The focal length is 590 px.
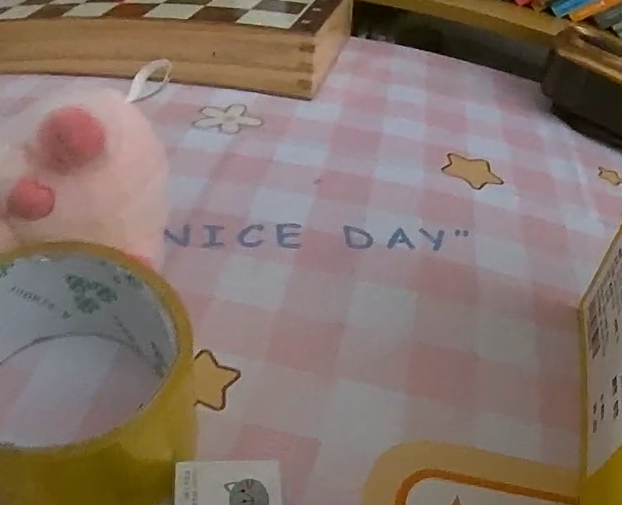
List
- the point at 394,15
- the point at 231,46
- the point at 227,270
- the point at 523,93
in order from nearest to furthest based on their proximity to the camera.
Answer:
1. the point at 227,270
2. the point at 231,46
3. the point at 523,93
4. the point at 394,15

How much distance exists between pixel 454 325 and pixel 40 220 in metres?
0.157

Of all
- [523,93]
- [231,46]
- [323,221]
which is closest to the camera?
[323,221]

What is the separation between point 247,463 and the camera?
143mm

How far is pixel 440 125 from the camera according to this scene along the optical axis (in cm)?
35.5

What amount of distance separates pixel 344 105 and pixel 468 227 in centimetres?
12.6

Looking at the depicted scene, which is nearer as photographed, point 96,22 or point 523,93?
point 96,22

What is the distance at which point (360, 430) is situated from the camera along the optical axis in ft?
0.606

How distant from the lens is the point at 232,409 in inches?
7.32

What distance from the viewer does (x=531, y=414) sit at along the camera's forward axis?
19.7 cm

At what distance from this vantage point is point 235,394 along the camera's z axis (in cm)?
19.1

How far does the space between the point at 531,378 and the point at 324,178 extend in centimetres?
14.0

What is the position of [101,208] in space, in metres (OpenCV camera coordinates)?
(-0.069, -0.017, 0.188)

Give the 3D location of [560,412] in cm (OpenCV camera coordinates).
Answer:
(9.4, 5.4, 19.9)

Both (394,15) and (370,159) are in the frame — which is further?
(394,15)

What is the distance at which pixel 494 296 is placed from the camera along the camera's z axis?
0.242m

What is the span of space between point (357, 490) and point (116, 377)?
9.0 centimetres

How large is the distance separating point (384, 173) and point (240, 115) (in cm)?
9.3

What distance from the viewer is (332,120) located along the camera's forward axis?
34.2cm

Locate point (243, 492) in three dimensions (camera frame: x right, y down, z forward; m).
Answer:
(-0.016, 0.059, 0.135)

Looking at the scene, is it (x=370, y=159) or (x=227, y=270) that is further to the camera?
(x=370, y=159)

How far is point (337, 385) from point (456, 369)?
46mm

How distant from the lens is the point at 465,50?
1.564 feet
